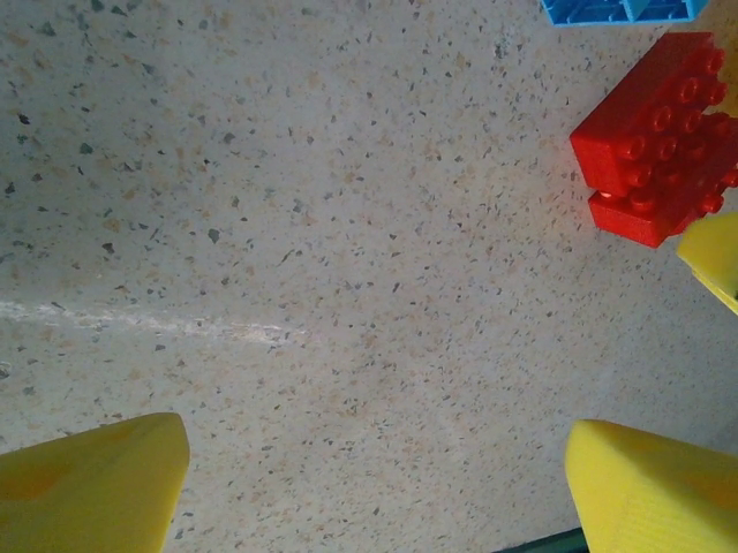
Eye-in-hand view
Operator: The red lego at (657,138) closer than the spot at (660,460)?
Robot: no
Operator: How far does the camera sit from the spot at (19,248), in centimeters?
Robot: 11.1
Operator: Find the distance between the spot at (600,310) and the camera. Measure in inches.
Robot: 10.2
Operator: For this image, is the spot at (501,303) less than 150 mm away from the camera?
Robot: no
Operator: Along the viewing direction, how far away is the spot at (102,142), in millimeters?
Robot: 111
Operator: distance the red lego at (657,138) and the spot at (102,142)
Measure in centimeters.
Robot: 19.9
